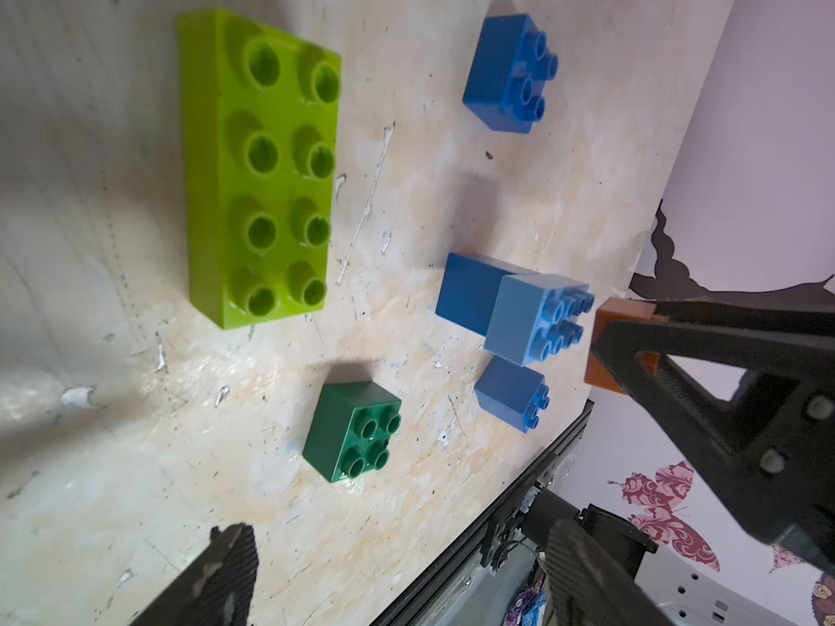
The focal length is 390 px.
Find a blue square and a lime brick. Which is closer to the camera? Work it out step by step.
Blue square: at (514, 66), depth ≈ 15.2 cm
Lime brick: at (260, 80), depth ≈ 8.2 cm
Compare the depths: 8.2 < 15.2
Answer: lime brick
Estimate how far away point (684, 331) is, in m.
0.14
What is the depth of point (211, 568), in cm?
7.7
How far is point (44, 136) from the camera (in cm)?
7.5
